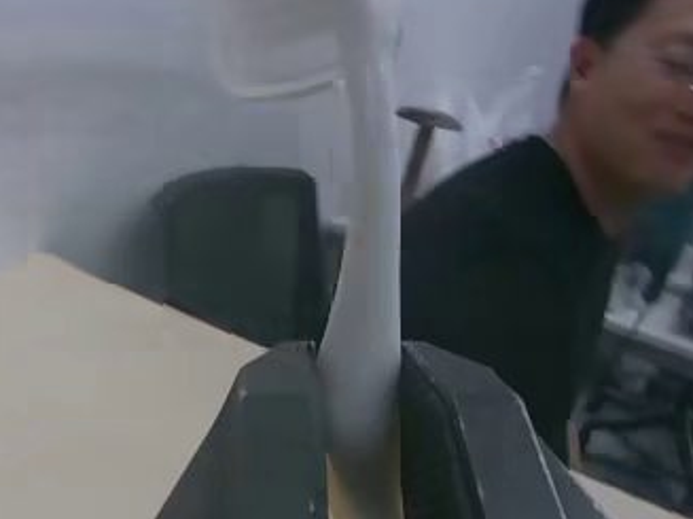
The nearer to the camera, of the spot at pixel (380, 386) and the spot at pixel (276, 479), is the spot at pixel (276, 479).
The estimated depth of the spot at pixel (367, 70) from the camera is 9.5 cm.
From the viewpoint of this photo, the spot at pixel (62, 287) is 74.6 cm away.
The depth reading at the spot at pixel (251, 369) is 8.5 cm.
